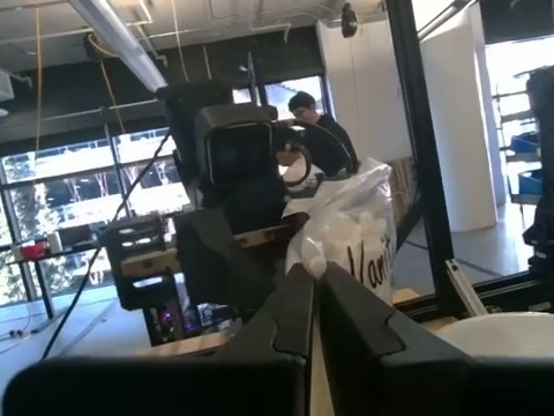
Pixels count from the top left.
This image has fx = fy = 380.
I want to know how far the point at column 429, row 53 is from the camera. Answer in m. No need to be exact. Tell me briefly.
Depth: 4.2 m.
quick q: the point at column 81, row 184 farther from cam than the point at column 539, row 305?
yes
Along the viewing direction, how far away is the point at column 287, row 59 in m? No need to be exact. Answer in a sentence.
It's roughly 4.5 m from the lens.
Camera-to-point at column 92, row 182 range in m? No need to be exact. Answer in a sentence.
I'd say 4.2 m.
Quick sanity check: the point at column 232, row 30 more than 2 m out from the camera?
yes
